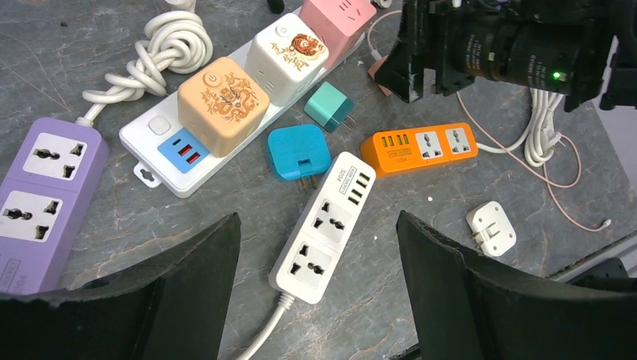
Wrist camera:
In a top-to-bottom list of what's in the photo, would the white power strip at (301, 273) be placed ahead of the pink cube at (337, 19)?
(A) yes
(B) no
(B) no

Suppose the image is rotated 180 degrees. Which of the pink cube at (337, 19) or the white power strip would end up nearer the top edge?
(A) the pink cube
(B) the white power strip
(B) the white power strip

